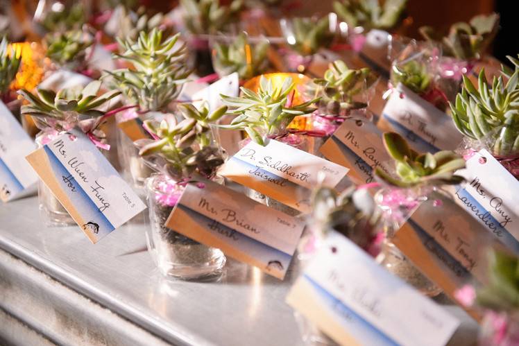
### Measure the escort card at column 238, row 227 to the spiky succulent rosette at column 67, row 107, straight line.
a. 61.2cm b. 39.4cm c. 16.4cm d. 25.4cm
c

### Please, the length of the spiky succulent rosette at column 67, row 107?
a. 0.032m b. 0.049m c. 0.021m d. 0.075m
d

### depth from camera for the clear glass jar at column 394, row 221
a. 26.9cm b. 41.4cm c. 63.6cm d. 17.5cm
c

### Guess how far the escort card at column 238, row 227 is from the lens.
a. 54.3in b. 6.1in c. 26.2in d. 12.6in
c

